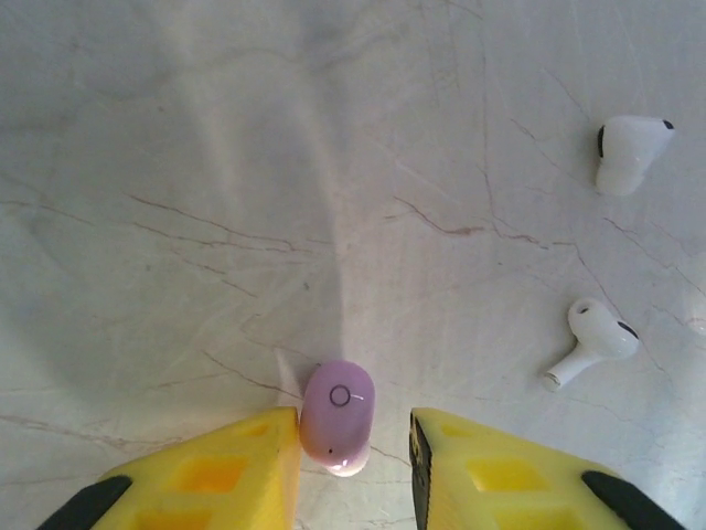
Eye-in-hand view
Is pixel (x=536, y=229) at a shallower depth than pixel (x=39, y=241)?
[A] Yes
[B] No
[B] No
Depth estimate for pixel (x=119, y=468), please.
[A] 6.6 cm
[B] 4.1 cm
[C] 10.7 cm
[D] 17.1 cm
[A] 6.6 cm
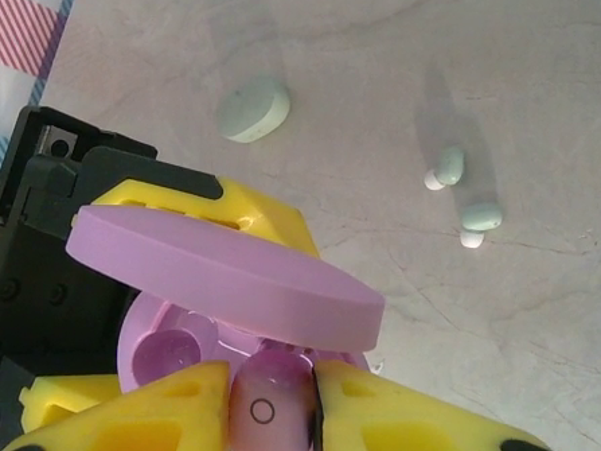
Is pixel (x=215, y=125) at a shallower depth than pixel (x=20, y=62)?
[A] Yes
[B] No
[A] Yes
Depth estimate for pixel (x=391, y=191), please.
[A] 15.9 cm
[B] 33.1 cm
[B] 33.1 cm
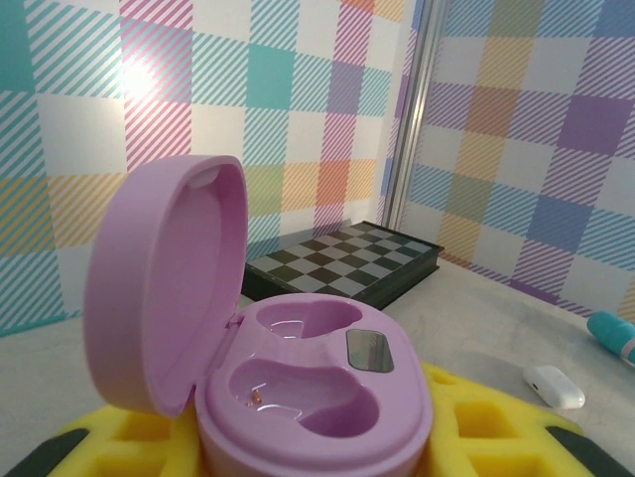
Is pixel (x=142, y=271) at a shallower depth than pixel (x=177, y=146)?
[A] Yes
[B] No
[A] Yes
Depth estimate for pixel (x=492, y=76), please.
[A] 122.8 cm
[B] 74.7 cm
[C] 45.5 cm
[B] 74.7 cm
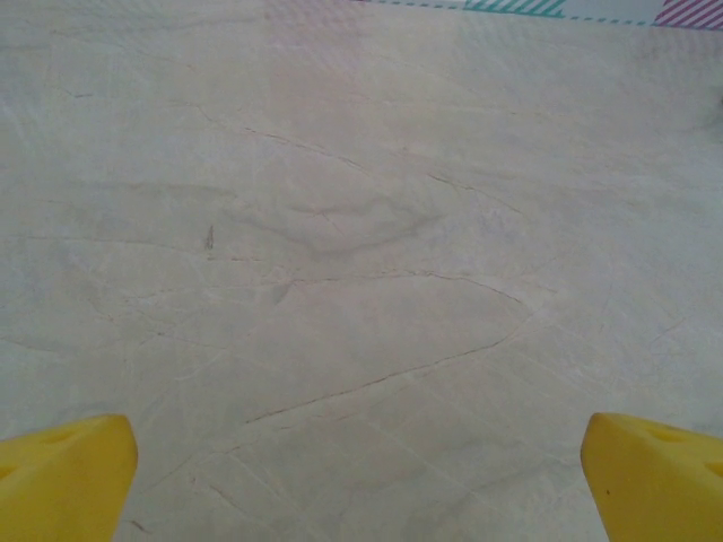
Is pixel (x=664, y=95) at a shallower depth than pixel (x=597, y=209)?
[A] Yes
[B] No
[B] No
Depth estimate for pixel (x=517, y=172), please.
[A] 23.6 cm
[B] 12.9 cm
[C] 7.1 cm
[A] 23.6 cm
